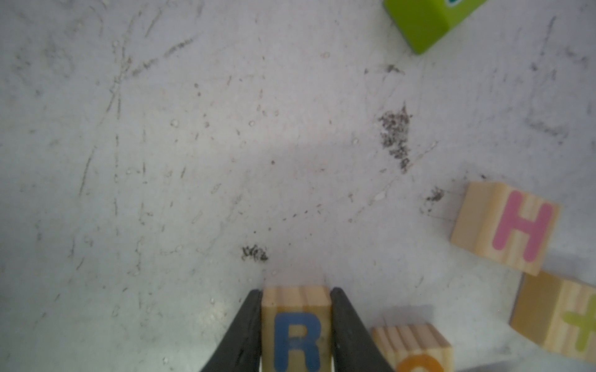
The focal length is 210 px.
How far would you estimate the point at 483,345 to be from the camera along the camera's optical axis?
103 mm

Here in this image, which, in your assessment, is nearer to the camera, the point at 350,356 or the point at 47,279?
the point at 350,356

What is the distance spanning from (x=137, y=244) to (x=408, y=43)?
15.3 centimetres

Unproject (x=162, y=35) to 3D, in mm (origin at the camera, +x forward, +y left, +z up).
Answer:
(94, 60, 62)

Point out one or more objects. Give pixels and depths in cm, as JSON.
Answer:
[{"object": "bench", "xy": [193, 161], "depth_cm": 9.6}]

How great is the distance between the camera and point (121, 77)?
9.4cm

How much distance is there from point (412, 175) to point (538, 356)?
0.107 metres

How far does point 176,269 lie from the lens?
0.097m

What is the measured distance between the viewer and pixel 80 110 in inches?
3.71

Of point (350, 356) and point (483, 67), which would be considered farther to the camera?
point (483, 67)

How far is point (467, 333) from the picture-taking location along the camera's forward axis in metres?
0.103

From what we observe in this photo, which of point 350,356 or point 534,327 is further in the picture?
point 534,327

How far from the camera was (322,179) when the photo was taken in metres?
0.098

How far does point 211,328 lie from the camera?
9.9 cm

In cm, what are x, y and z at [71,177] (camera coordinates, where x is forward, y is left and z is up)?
(9.5, 10.1, 0.2)

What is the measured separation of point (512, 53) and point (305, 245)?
5.14 inches

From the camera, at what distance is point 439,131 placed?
0.326ft

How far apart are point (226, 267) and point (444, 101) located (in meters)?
0.127
